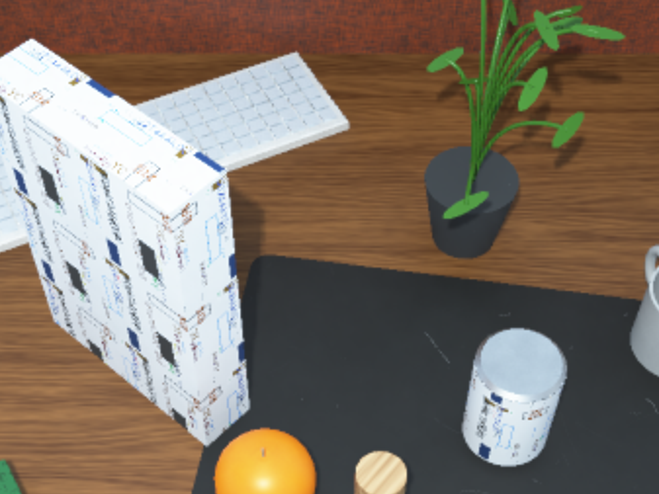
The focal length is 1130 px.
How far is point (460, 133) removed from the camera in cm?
125.3

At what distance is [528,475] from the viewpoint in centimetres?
97.5

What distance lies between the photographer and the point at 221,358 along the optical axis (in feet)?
3.04

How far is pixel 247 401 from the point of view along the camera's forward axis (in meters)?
1.01

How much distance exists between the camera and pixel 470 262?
1.13m

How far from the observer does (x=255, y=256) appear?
1.14 metres

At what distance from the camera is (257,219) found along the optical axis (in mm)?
1171

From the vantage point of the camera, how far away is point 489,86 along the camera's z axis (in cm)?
103.6

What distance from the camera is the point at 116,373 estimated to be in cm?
104.3
